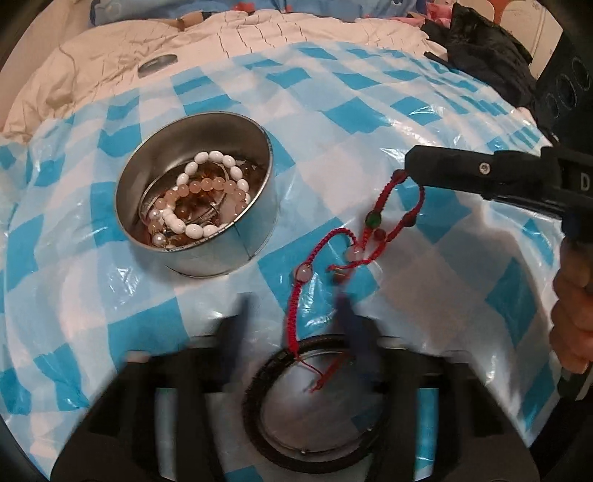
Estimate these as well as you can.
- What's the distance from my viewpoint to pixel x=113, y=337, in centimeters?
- about 9.9 cm
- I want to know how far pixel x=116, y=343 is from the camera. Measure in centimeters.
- about 9.8 cm
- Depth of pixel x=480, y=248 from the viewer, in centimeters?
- about 13.4 cm
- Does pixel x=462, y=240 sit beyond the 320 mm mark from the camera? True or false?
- false
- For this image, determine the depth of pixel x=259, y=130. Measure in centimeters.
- about 12.3 cm
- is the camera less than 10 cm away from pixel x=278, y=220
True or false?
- false
